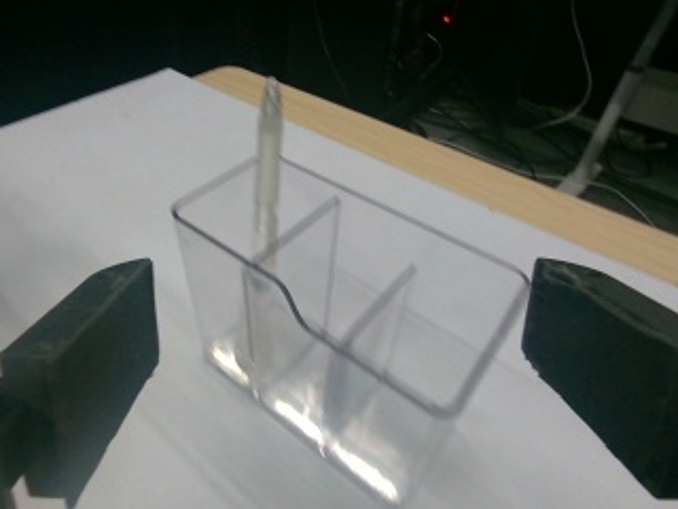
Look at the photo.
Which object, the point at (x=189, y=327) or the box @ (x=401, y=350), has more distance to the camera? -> The point at (x=189, y=327) is further.
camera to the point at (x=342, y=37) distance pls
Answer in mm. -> 1384 mm, roughly.
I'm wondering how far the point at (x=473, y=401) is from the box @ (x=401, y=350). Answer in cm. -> About 5.4 cm, straight-line.
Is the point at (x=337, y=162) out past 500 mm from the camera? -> No.
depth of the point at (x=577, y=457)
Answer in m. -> It's about 0.226 m away.
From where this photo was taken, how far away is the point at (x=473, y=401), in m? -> Depth: 0.242 m.
